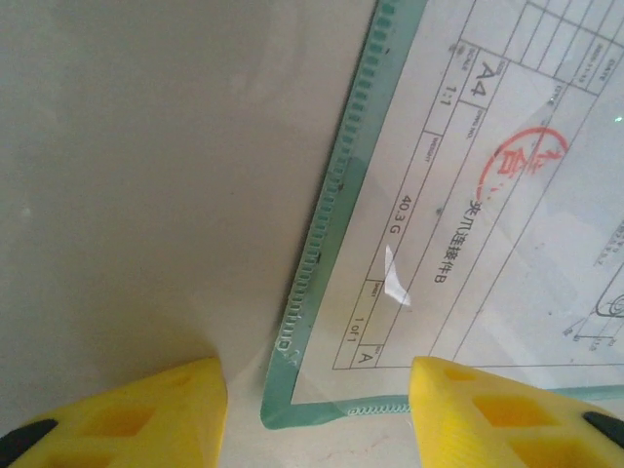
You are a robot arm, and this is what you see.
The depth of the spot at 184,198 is 7 cm.
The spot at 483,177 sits 9 cm from the camera.
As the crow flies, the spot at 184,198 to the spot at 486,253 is 7 cm.
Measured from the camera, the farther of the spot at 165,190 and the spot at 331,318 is the spot at 331,318.
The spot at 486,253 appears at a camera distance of 10 cm.
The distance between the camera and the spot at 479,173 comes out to 8 cm.
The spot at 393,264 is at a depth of 9 cm.
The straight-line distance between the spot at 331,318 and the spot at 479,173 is 5 cm.
